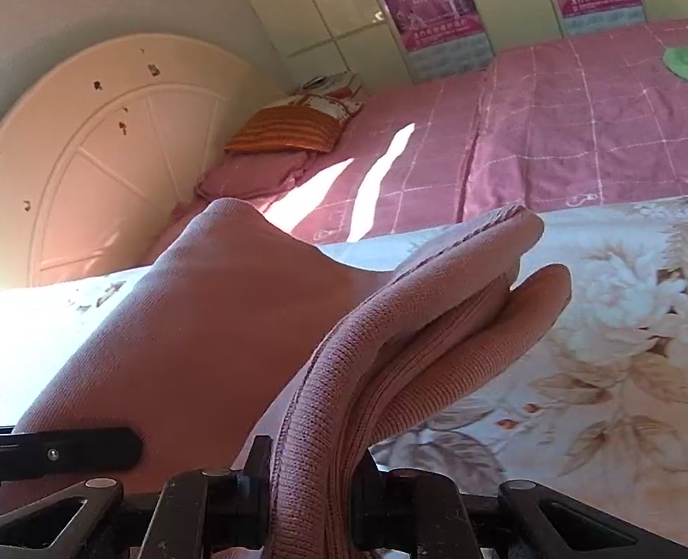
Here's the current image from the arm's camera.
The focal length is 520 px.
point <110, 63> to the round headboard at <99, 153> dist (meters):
0.32
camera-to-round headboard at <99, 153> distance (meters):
1.36
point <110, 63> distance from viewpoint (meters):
1.42
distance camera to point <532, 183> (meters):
0.93
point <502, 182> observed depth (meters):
0.97
